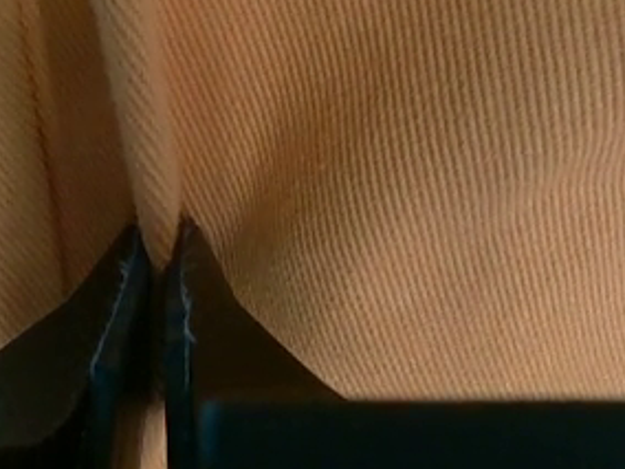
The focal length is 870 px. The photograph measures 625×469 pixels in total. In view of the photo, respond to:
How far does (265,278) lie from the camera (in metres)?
0.15

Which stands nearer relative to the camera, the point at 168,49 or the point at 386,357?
the point at 168,49

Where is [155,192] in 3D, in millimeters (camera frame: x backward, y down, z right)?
(-130, -6, -24)

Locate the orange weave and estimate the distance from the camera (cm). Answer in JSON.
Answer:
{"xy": [441, 5], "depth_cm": 12.7}

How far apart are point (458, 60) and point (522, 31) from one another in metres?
0.01

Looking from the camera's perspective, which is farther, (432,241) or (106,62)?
(432,241)

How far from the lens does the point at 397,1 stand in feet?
0.41

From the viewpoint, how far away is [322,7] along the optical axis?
126 millimetres

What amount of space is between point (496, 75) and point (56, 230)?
0.242 ft

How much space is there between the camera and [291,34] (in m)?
0.13

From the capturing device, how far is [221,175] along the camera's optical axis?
5.40 inches

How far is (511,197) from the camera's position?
0.14 meters

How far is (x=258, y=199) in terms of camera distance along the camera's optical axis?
14.1cm

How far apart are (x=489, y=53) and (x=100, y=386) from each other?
79 millimetres

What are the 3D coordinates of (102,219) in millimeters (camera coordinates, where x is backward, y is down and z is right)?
(-139, -2, -35)

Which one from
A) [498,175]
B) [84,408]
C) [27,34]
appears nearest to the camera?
[84,408]

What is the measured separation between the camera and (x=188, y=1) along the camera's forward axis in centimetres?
12.1
